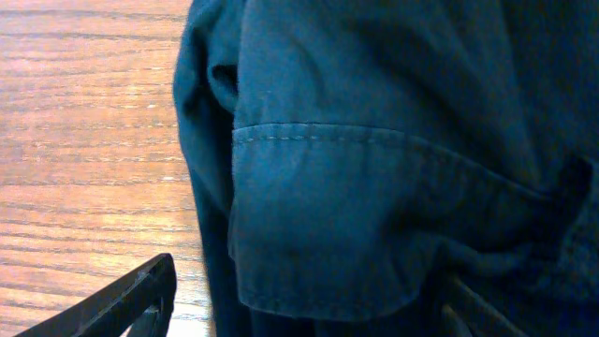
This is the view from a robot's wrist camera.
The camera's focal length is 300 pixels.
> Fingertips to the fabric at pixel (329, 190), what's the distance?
Approximately 0.038 meters
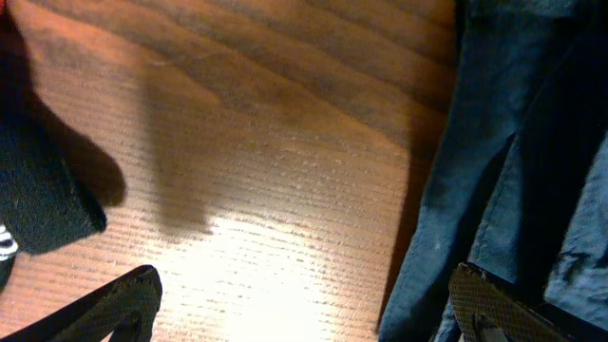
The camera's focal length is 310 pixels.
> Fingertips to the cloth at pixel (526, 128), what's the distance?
Approximately 0.101 meters
